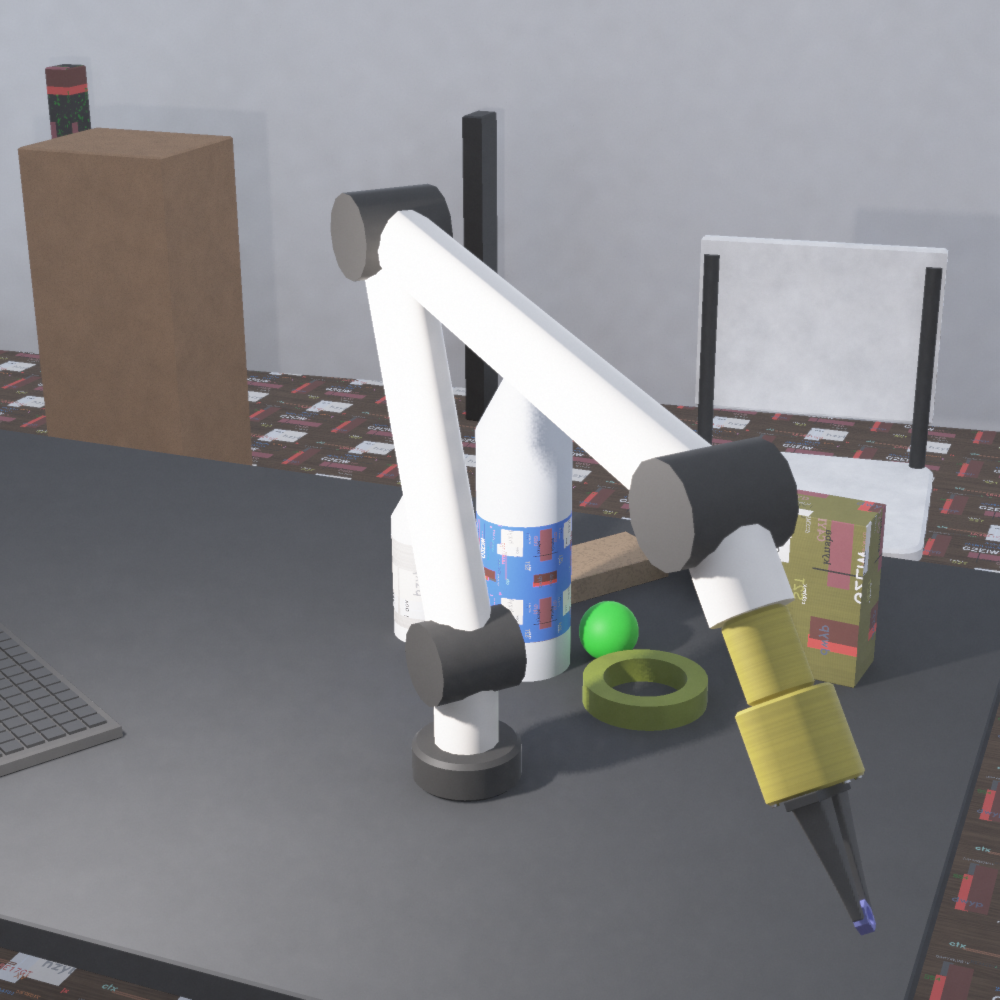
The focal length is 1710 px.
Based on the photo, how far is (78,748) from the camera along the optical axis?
147.2 cm

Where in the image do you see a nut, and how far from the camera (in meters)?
(867,920), 0.968 meters

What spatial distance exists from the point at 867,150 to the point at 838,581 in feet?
10.334

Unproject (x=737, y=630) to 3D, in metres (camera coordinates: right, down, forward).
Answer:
(0.138, 0.076, 0.999)

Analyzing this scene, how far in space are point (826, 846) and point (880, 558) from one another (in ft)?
2.172

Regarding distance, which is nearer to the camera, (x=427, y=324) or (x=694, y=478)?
(x=694, y=478)

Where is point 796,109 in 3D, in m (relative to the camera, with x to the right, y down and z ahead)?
(0.776, -1.022, 4.483)

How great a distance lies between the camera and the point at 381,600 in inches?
69.48

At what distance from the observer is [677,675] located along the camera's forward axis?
157.2 cm

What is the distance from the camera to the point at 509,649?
1373 millimetres

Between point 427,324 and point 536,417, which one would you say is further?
point 536,417

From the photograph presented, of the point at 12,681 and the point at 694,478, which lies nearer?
the point at 694,478

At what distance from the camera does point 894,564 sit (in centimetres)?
184.6

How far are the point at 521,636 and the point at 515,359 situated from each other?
295mm

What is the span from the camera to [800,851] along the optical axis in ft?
4.346

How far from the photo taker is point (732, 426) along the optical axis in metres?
4.682

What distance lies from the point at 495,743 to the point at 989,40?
3414mm

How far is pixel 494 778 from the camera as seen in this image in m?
1.390
